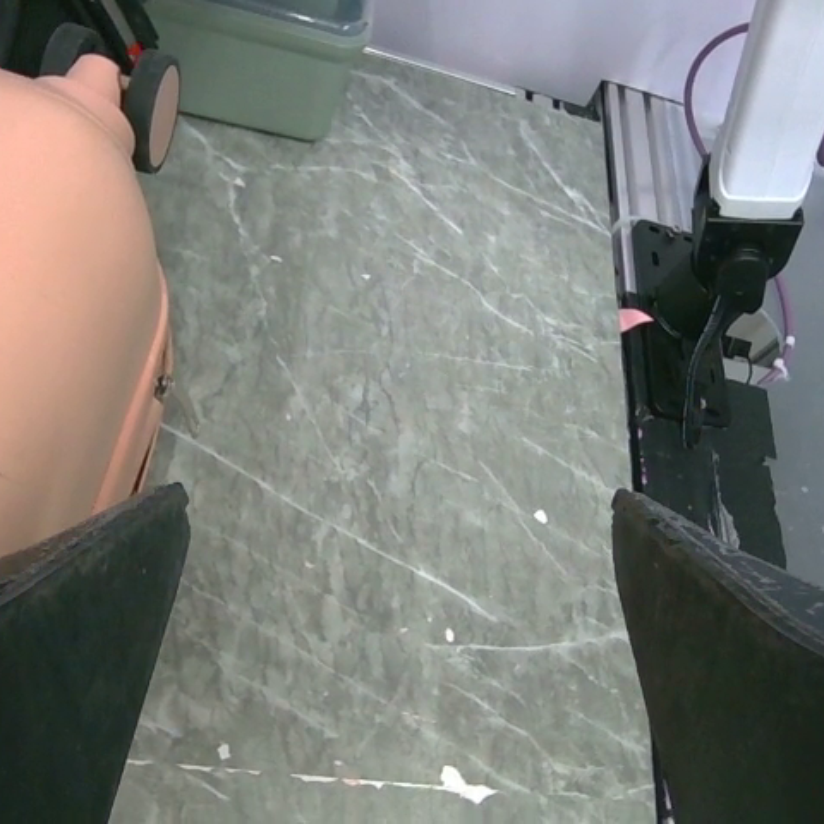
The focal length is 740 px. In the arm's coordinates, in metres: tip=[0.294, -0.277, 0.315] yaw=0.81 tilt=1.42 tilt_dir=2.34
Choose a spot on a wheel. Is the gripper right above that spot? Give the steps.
Wheel: pixel (151, 93)
Spot straight below the gripper: (276, 716)
Offset right in the image ≈ -0.094 m
Offset up in the image ≈ 0.222 m
Image right, in the arm's axes = (cos(yaw), sin(yaw)) = (cos(0.81), sin(0.81)) = (0.689, 0.724)
Image up, in the arm's axes = (-sin(yaw), cos(yaw)) = (-0.724, 0.689)
Move = offset right * image right + offset up * image up = -0.094 * (0.689, 0.724) + 0.222 * (-0.724, 0.689) = (-0.225, 0.085) m
Target = tip + move = (0.294, -0.277) + (-0.225, 0.085) = (0.069, -0.192) m
Distance to move = sqrt((-0.225)^2 + 0.085^2) = 0.241 m
Lined up (within 0.02 m)? 0.241 >= 0.02, so no
